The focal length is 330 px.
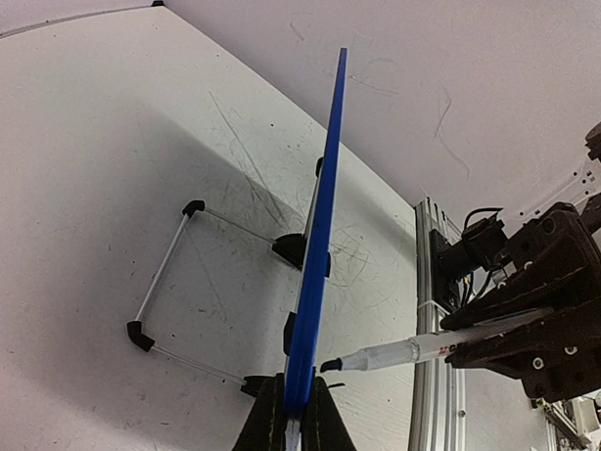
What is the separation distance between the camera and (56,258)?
212 mm

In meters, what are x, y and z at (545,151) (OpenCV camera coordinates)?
(0.521, -0.155, 0.563)

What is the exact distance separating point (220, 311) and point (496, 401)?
0.524m

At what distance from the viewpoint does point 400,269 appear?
1.694 feet

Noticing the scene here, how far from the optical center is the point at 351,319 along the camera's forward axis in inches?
15.05

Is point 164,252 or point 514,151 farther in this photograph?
point 514,151

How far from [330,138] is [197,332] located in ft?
0.650

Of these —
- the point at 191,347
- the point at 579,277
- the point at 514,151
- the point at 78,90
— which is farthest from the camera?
the point at 514,151

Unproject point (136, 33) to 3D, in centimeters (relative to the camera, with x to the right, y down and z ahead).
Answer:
(-27.5, -32.1, 44.8)

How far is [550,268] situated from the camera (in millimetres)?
122

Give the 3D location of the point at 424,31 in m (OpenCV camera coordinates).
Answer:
(0.228, -0.353, 0.510)

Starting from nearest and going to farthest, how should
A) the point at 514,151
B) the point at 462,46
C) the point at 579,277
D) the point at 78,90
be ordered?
the point at 579,277
the point at 78,90
the point at 462,46
the point at 514,151

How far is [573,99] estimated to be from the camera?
0.482 meters

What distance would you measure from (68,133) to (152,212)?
129mm

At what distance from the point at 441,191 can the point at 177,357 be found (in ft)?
2.088

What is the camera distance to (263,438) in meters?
0.062

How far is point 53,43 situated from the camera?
12.60 inches

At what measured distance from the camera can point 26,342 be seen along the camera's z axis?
0.165 m

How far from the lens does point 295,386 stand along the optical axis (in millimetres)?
74

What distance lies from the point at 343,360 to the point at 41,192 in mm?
279

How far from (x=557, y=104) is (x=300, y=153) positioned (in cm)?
53.3

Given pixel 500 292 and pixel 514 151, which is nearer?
pixel 500 292
